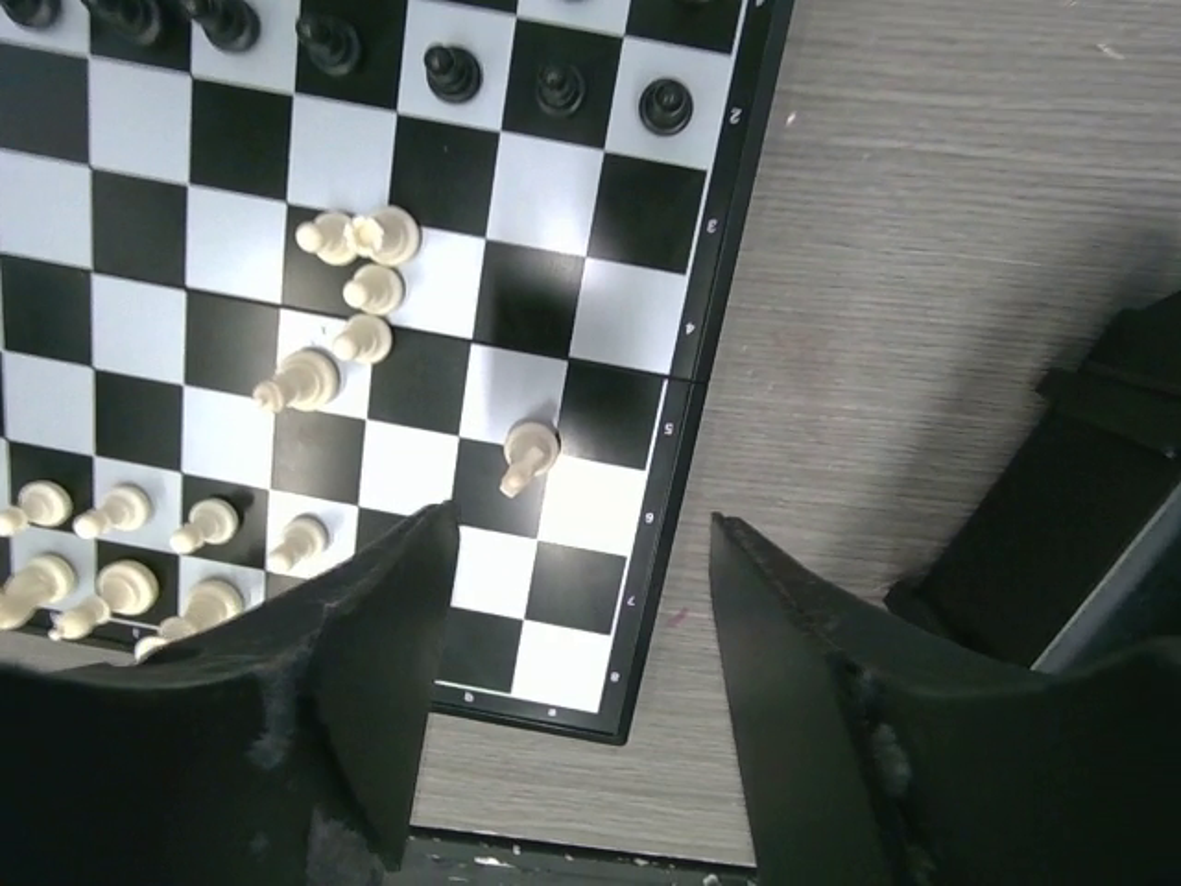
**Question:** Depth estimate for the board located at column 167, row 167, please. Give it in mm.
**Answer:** About 221 mm.

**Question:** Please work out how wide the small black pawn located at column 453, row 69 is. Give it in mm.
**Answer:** Maybe 15 mm.

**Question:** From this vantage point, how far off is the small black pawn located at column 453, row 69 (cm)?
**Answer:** Depth: 19.8 cm.

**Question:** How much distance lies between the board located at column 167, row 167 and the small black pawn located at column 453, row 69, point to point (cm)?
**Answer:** Estimated: 9.8 cm.

